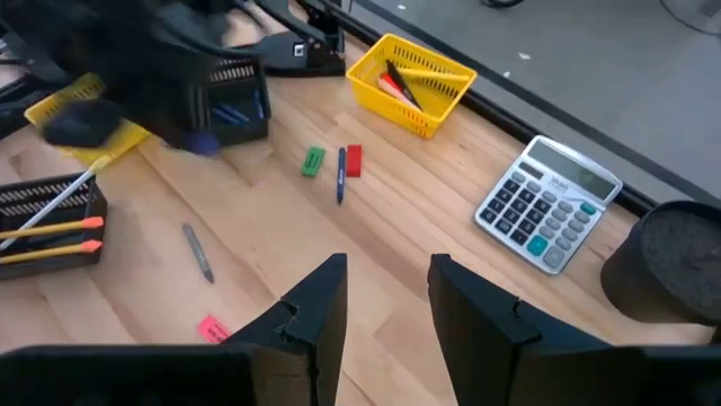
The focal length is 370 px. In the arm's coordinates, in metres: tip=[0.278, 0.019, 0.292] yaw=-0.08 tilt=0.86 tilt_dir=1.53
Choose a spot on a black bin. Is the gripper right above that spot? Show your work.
Black bin: pixel (661, 270)
Spot straight below the gripper: (381, 366)
Offset right in the picture: about 0.259 m
Offset up in the picture: about 0.072 m
Picture right, in the arm's axes = (cos(yaw), sin(yaw)) = (cos(-0.08), sin(-0.08)) = (0.997, -0.080)
Picture up, in the arm's axes = (-sin(yaw), cos(yaw)) = (0.080, 0.997)
Move = offset right * picture right + offset up * picture up = 0.259 * (0.997, -0.080) + 0.072 * (0.080, 0.997) = (0.264, 0.051) m
New position = tip + move = (0.278, 0.019) + (0.264, 0.051) = (0.542, 0.070) m
Distance to move = sqrt(0.264^2 + 0.051^2) = 0.269 m
Lined up (within 0.02 m)? 0.269 >= 0.02, so no
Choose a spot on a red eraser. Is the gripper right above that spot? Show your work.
Red eraser: pixel (354, 159)
Spot straight below the gripper: (381, 366)
Offset right in the picture: about -0.029 m
Offset up in the picture: about 0.262 m
Picture right, in the arm's axes = (cos(yaw), sin(yaw)) = (cos(-0.08), sin(-0.08)) = (0.997, -0.080)
Picture up, in the arm's axes = (-sin(yaw), cos(yaw)) = (0.080, 0.997)
Move = offset right * picture right + offset up * picture up = -0.029 * (0.997, -0.080) + 0.262 * (0.080, 0.997) = (-0.008, 0.264) m
New position = tip + move = (0.278, 0.019) + (-0.008, 0.264) = (0.270, 0.283) m
Distance to move = sqrt((-0.008)^2 + 0.264^2) = 0.264 m
Lined up (within 0.02 m)? 0.264 >= 0.02, so no
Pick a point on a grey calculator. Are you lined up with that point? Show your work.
Grey calculator: pixel (542, 209)
Spot straight below the gripper: (381, 366)
Offset right in the picture: about 0.202 m
Offset up in the picture: about 0.174 m
Picture right, in the arm's axes = (cos(yaw), sin(yaw)) = (cos(-0.08), sin(-0.08)) = (0.997, -0.080)
Picture up, in the arm's axes = (-sin(yaw), cos(yaw)) = (0.080, 0.997)
Move = offset right * picture right + offset up * picture up = 0.202 * (0.997, -0.080) + 0.174 * (0.080, 0.997) = (0.215, 0.157) m
New position = tip + move = (0.278, 0.019) + (0.215, 0.157) = (0.493, 0.176) m
Distance to move = sqrt(0.215^2 + 0.157^2) = 0.266 m
Lined up (within 0.02 m)? 0.266 >= 0.02, so no
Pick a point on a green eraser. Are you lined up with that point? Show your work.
Green eraser: pixel (317, 152)
Spot straight below the gripper: (381, 366)
Offset right in the picture: about -0.081 m
Offset up in the picture: about 0.273 m
Picture right, in the arm's axes = (cos(yaw), sin(yaw)) = (cos(-0.08), sin(-0.08)) = (0.997, -0.080)
Picture up, in the arm's axes = (-sin(yaw), cos(yaw)) = (0.080, 0.997)
Move = offset right * picture right + offset up * picture up = -0.081 * (0.997, -0.080) + 0.273 * (0.080, 0.997) = (-0.059, 0.279) m
New position = tip + move = (0.278, 0.019) + (-0.059, 0.279) = (0.219, 0.298) m
Distance to move = sqrt((-0.059)^2 + 0.279^2) = 0.285 m
Lined up (within 0.02 m)? 0.285 >= 0.02, so no
